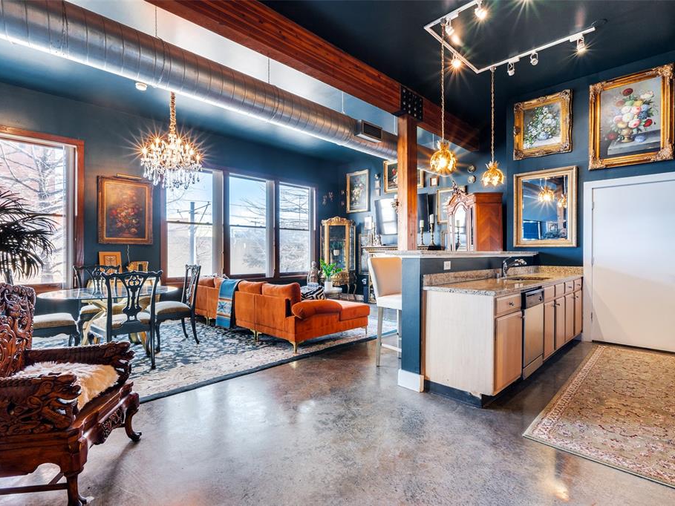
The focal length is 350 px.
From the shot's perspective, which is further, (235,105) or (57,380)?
(235,105)

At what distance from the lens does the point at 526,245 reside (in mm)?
5385

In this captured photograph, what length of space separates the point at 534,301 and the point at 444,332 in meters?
1.03

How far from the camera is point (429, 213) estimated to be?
25.8 feet

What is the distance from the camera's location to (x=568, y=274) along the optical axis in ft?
16.4

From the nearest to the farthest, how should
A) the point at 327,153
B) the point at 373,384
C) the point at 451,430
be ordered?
1. the point at 451,430
2. the point at 373,384
3. the point at 327,153

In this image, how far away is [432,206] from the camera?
7.85m

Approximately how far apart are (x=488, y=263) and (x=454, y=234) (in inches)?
99.1

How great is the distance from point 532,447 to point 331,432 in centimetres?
131

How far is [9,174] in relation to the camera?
5.39m

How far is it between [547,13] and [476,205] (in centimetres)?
303

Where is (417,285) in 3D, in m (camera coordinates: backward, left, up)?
(-3.19, -0.73, -0.29)

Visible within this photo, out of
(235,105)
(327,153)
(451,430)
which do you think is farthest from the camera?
(327,153)

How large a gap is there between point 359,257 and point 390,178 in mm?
2174

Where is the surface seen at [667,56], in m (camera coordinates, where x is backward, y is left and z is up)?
(-4.29, -4.07, 2.43)

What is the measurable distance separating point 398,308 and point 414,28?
291cm

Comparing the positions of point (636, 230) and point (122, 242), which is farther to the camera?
point (122, 242)

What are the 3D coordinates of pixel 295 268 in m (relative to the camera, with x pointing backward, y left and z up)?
(-9.13, 1.09, -0.41)

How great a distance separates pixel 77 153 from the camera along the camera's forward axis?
19.1ft

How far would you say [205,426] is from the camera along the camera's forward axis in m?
2.56

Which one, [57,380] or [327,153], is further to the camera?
[327,153]

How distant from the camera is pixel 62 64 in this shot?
4590 mm

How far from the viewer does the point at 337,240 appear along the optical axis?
922 cm
